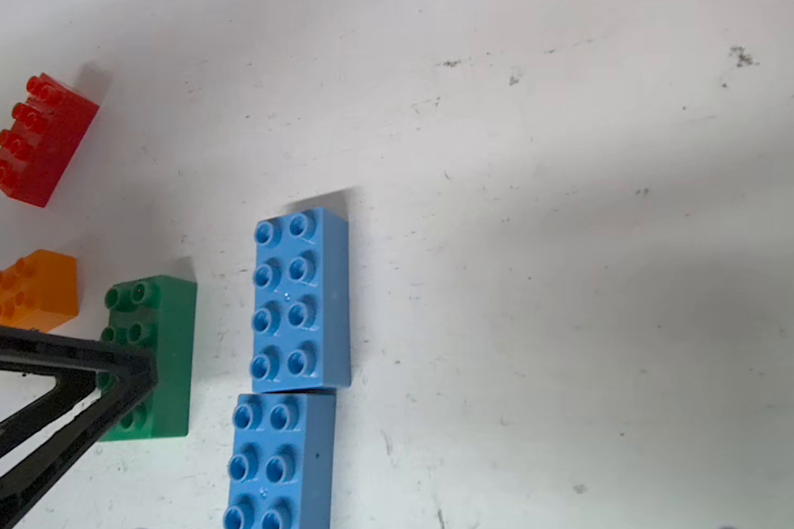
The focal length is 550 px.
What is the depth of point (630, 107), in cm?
19.1
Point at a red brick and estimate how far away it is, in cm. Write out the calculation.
Location: (42, 140)
Endpoints: (8, 196), (67, 88)
Size in the image = √((67 - 8)² + (196 - 88)²) = 123 px
Real size ≈ 6.4 cm
Depth = focal length × real size / size in the image = 550 × 6.4 / 123 = 28.6 cm
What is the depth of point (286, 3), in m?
0.272
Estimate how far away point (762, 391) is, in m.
0.157
